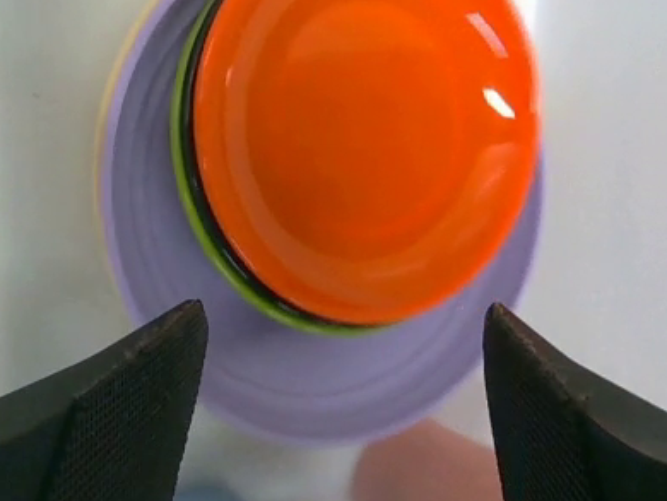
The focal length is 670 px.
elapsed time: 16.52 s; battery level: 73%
[request] the depth at the spot at x=260, y=248? [m] Number only.
[reply] 0.235
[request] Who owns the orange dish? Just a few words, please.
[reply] Can't tell from the photo.
[request] camera to the spot at x=96, y=486 distance pls
[m] Number only.
[reply] 0.093
[request] Estimate depth: the lavender plate near x=291, y=392. [m] Number only.
[reply] 0.276
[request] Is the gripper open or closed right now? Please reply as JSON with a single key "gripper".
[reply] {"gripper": "open"}
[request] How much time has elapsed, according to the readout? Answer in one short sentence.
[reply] The elapsed time is 16.52 s.
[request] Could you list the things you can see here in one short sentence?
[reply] I can see a stack of orange, black, green and purple plates or dishes on a pale surface, two dark gripper fingers, and a blurry reddish-brown shape at the bottom edge.
